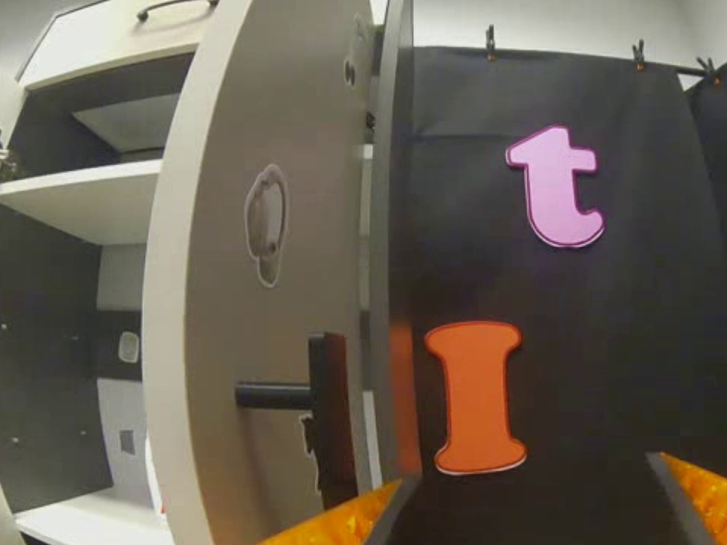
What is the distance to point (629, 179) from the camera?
33.72 inches

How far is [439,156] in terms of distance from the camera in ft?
2.91

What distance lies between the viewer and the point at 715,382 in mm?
740

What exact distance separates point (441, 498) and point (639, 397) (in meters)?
0.42

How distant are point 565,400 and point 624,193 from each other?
0.48 m

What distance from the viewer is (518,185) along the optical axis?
2.843ft

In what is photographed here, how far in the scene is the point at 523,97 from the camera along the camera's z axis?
91.8 centimetres

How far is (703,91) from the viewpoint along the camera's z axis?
912mm

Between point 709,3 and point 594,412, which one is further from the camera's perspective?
point 709,3

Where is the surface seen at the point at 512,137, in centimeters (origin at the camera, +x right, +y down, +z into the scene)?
(28.5, -30.9, 89.3)

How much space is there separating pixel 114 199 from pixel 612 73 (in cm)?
104.9

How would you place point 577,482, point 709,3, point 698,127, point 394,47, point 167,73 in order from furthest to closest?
1. point 709,3
2. point 698,127
3. point 577,482
4. point 167,73
5. point 394,47

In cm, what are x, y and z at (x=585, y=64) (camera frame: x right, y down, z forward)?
(48.3, -56.0, 94.1)

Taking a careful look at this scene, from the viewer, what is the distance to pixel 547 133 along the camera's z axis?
0.89 metres

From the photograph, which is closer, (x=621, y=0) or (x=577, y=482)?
(x=577, y=482)

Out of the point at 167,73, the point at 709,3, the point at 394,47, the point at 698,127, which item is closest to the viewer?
the point at 394,47

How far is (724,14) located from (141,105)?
193.0 centimetres

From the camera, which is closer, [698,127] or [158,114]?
[158,114]

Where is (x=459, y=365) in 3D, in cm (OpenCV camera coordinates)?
(15.8, 18.0, 79.5)

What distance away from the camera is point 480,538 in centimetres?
74.4

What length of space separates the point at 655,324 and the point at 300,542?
87.7 centimetres

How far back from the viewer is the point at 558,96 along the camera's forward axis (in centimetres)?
91.6

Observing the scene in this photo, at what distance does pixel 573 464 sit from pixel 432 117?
0.80m
